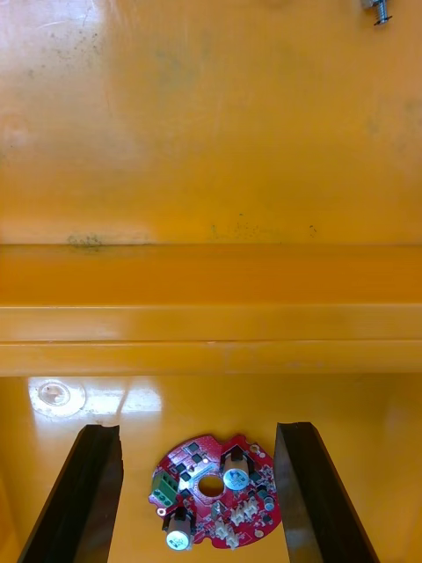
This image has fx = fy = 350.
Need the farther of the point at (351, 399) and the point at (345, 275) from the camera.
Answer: The point at (351, 399)
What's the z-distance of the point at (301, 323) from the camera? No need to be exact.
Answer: About 13 cm
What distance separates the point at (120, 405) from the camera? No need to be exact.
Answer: About 22 cm
